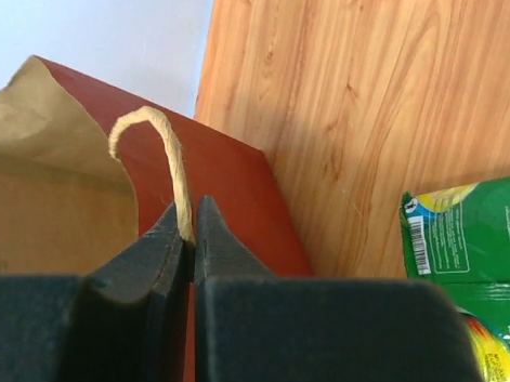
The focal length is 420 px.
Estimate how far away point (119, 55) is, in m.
0.547
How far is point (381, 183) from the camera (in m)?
0.328
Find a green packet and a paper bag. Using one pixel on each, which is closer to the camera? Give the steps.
Green packet: at (489, 231), depth ≈ 23.1 cm
Paper bag: at (39, 201), depth ≈ 32.6 cm
Compare the depths: 23.1 < 32.6
Closer: green packet
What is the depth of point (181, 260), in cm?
9.6
